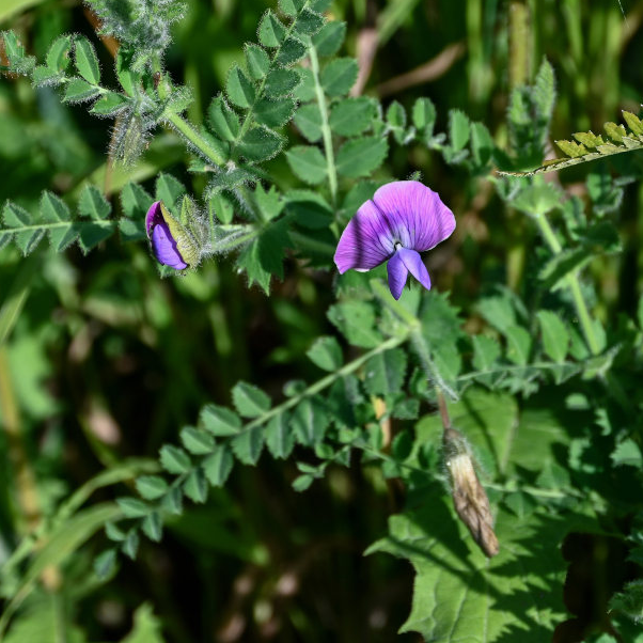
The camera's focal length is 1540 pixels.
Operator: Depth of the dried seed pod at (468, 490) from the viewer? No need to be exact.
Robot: 33 centimetres.
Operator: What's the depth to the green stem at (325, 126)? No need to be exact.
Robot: 35 centimetres.
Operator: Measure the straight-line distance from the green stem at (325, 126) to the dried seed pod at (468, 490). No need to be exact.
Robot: 9 centimetres.
